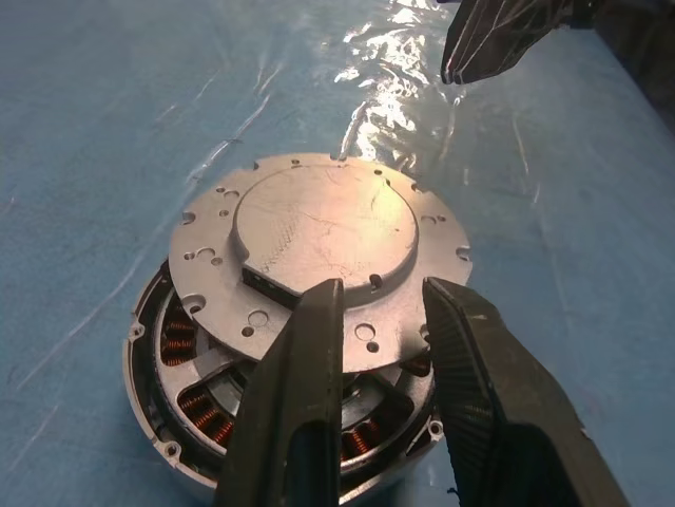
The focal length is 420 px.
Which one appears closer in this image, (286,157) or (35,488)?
(35,488)

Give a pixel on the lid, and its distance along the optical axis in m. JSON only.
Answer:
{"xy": [316, 254], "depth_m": 0.112}

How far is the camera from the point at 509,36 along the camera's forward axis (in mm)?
133

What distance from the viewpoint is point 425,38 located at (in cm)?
34.5

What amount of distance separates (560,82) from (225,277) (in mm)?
338

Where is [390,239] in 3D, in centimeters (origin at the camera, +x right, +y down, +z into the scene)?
(1.5, -0.4, 11.8)

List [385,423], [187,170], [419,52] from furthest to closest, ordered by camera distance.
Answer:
1. [419,52]
2. [187,170]
3. [385,423]

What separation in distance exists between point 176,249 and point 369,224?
0.055m

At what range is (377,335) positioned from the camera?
4.02 inches

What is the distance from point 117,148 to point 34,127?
4.5 centimetres

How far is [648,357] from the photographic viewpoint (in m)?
0.169

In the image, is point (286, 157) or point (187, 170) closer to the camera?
point (286, 157)

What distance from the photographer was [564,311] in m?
0.178

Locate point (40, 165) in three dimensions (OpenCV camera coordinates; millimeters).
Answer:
(-137, -41, 188)

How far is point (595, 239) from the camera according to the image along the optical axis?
0.214m

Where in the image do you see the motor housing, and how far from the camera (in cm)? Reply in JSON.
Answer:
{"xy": [179, 423], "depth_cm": 10.0}

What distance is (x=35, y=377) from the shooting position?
12.8 centimetres

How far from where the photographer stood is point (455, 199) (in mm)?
215

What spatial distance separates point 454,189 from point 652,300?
0.347 feet
